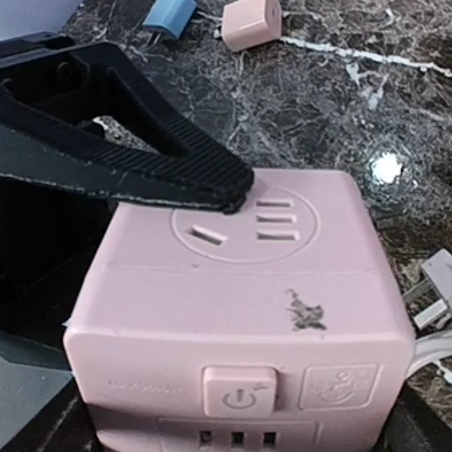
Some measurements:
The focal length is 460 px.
Can you tell how far the small pink block near (252, 18) is from the camera?
[A] 7.1 inches
[B] 13.9 inches
Answer:
[B] 13.9 inches
How far is the small pink block near (252, 18) laterally from where the fingertips are (inches)?
Answer:
0.4 inches to the right
As the gripper's camera sees it, which way, up or down, to aim at the small pink block near (252, 18)?
[A] down
[B] up
Answer:
[B] up
